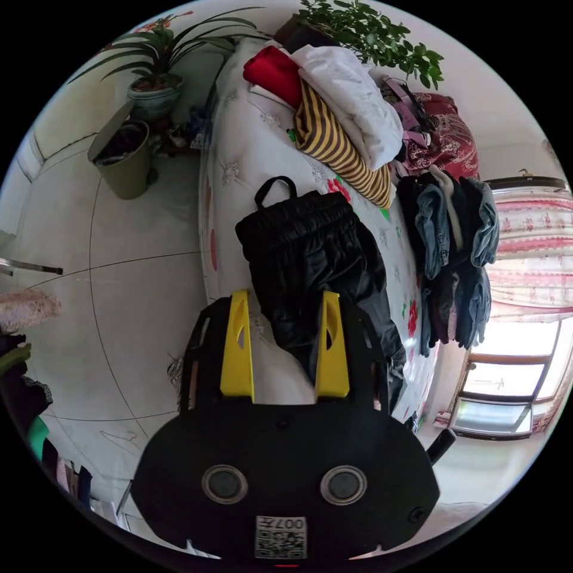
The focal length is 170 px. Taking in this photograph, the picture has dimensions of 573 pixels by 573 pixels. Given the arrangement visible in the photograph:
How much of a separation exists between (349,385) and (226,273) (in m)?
0.203

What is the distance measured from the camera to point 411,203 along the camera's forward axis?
1.581ft

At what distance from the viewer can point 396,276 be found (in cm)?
44.7

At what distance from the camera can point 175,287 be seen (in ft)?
2.750

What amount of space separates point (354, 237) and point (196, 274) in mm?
946

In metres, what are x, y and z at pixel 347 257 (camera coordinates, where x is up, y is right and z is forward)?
(0.041, 0.074, 0.203)

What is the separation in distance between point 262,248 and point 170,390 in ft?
3.825

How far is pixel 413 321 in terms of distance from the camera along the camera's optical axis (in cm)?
59.1

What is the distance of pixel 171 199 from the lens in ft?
2.594

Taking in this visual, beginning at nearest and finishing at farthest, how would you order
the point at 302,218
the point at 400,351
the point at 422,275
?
1. the point at 302,218
2. the point at 400,351
3. the point at 422,275

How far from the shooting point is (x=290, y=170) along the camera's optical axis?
0.211 m

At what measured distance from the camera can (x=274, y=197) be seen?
20.0 cm

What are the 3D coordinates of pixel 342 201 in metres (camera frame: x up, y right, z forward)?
(0.128, 0.079, 0.215)

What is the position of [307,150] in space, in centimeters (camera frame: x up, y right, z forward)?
(22.0, 2.9, 20.9)

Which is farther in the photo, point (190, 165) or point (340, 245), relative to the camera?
point (190, 165)

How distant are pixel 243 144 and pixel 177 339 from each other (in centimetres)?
101.9

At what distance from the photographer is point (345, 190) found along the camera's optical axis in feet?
0.990

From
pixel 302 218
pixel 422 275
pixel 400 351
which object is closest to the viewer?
pixel 302 218

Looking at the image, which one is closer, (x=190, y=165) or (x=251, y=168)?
(x=251, y=168)

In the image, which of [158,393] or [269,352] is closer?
[269,352]

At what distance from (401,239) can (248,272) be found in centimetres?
56.6

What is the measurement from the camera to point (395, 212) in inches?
18.89

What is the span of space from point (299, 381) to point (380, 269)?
215 millimetres
